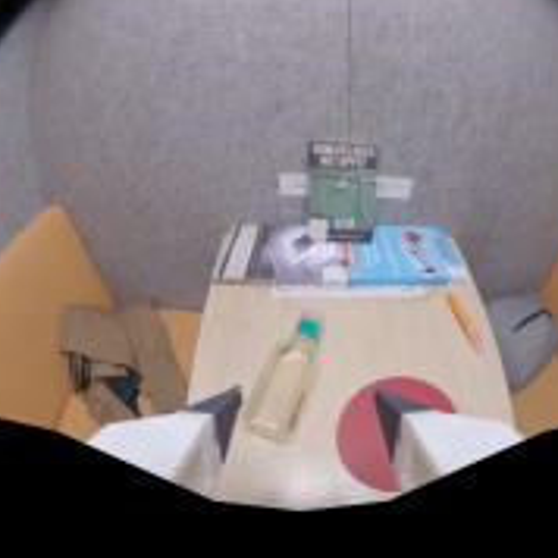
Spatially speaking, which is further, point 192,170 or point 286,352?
point 192,170

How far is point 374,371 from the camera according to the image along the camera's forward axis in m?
0.372

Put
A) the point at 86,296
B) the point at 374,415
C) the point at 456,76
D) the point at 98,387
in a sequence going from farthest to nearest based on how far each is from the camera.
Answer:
1. the point at 86,296
2. the point at 98,387
3. the point at 456,76
4. the point at 374,415

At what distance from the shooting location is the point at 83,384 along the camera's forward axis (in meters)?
0.615

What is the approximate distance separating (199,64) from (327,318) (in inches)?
21.98

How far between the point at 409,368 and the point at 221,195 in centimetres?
52.8

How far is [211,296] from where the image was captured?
0.519 meters

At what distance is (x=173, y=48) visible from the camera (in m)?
0.375

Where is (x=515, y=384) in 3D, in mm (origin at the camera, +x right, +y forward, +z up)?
(564, 434, -271)

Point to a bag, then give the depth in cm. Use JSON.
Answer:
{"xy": [528, 343], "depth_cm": 45.4}

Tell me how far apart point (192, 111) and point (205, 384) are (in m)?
0.521

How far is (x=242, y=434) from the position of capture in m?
0.320

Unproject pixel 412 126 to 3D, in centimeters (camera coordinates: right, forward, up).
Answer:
(26.5, 44.4, 30.8)

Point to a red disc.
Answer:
(374, 431)

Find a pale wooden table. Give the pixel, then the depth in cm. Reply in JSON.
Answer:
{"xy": [374, 352], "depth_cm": 39.6}

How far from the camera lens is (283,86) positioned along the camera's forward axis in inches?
16.96

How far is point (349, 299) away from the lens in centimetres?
48.5

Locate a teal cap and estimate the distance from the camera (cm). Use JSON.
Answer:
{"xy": [308, 327], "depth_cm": 38.2}

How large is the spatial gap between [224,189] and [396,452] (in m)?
0.606

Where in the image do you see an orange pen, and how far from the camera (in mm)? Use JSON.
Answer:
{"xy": [462, 321], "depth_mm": 399}

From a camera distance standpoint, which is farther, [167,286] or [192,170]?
[167,286]

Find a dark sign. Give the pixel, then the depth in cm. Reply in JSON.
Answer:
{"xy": [343, 189], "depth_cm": 52.1}

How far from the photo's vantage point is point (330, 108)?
17.73 inches
